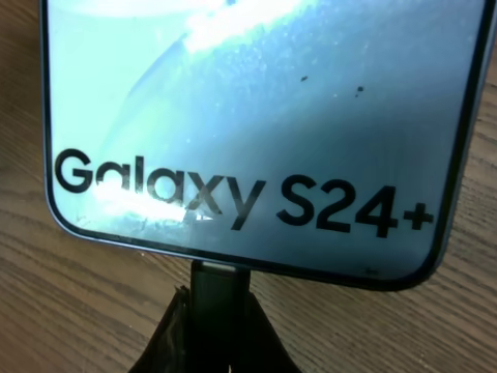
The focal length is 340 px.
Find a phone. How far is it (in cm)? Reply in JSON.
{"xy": [260, 104], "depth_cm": 5.6}
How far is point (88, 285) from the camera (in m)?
0.208
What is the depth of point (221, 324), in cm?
7.2
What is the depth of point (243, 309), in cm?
7.3
